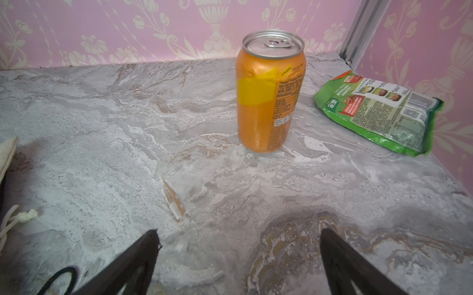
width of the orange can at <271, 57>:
5.9 cm.
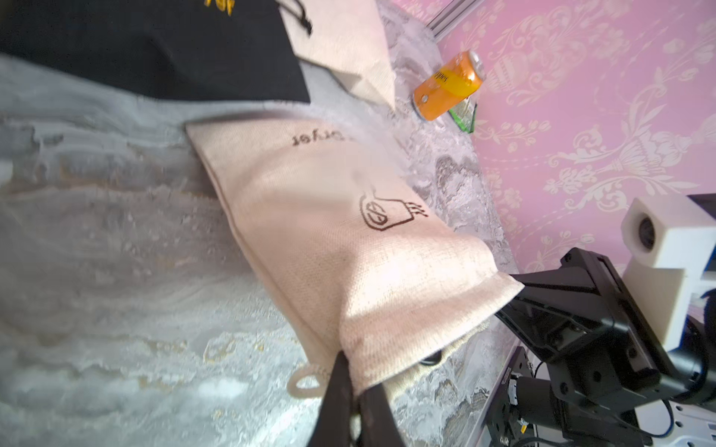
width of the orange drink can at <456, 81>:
6.2 cm.
